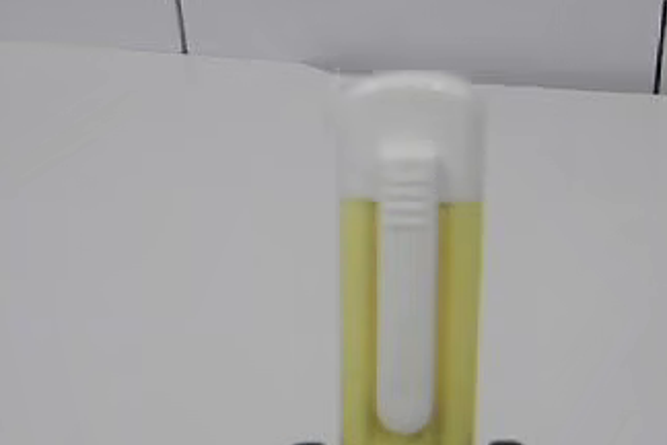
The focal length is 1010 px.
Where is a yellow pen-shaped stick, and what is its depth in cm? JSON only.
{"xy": [408, 126], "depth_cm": 10.5}
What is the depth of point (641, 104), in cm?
77.4
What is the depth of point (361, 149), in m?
0.106
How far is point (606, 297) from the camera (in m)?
0.526
